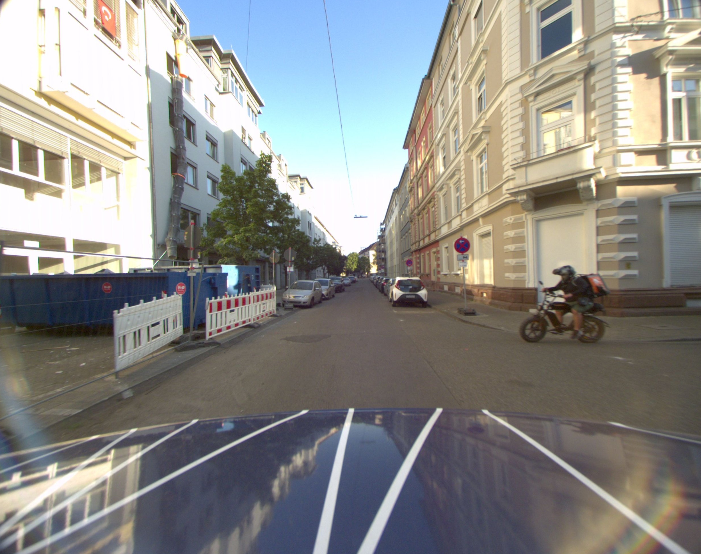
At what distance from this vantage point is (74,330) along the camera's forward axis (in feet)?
23.9

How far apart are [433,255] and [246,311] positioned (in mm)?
18069

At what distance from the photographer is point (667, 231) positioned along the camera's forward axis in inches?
297

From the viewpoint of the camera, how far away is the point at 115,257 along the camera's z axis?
1255 cm

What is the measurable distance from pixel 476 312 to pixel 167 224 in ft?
53.8

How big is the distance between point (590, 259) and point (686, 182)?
322cm

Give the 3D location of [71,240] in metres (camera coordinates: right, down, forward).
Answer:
(-11.36, -1.48, 10.71)

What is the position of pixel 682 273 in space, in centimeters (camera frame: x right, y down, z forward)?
(1007, -10, 780)

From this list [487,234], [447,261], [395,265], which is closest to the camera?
[487,234]

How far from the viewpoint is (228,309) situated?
7.00 m

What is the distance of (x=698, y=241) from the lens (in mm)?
7776

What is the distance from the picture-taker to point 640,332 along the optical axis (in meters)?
6.57

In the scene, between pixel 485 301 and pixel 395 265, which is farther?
pixel 395 265

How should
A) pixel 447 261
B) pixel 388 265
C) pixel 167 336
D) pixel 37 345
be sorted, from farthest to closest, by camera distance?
1. pixel 388 265
2. pixel 447 261
3. pixel 37 345
4. pixel 167 336

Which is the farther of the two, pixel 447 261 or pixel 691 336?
pixel 447 261

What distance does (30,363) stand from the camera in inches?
220

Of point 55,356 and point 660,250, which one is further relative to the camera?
point 660,250

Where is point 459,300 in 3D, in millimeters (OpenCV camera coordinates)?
(6156, 1335, 14613)

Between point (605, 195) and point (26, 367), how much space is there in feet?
49.3

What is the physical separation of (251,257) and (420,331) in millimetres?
9788

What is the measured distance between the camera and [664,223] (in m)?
7.53

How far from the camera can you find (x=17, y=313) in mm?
7521

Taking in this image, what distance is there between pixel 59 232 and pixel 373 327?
12.7 metres
